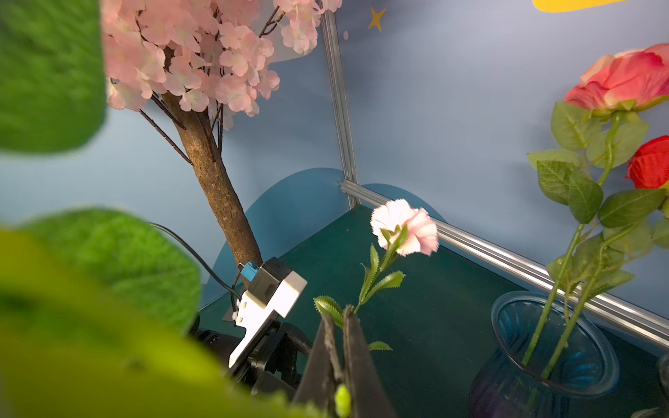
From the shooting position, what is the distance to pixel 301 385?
0.07 metres

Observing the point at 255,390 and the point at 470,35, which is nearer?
the point at 255,390

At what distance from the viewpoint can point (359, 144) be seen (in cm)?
81.3

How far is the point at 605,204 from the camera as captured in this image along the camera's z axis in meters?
0.26

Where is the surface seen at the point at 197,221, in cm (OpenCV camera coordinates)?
(-37.0, 5.7, 63.3)

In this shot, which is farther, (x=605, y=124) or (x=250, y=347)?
(x=605, y=124)

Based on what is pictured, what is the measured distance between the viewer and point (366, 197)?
2.780 ft

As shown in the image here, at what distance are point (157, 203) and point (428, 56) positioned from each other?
707 mm

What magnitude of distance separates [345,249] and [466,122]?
1.524 feet

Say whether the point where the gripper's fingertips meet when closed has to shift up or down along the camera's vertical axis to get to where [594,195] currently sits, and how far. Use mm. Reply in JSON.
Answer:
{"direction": "up", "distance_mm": 53}

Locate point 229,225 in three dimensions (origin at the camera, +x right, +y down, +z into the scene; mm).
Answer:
(-221, 52, 492)

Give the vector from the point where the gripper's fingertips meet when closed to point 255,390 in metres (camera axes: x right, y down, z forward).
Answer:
(-0.068, 0.101, 0.103)

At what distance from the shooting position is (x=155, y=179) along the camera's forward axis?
55.7cm

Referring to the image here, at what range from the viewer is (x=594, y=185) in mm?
257

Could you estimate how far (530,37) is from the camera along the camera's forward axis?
0.37 metres

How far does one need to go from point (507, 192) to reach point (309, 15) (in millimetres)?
485

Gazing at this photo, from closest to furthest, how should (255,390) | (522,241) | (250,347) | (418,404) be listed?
(255,390) → (250,347) → (418,404) → (522,241)

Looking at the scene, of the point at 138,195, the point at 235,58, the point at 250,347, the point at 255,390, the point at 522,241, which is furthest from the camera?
the point at 138,195

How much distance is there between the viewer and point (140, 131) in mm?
518

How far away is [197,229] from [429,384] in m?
0.63

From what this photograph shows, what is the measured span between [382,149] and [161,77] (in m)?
0.58

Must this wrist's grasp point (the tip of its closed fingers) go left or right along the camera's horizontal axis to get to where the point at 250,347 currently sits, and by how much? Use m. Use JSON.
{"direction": "left", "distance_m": 0.084}

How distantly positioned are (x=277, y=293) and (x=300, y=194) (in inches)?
23.37

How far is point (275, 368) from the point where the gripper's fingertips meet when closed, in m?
0.20

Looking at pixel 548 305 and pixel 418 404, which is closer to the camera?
pixel 548 305

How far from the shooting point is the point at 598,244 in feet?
0.86

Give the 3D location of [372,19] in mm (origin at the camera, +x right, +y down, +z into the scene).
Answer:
(95, -420, 591)
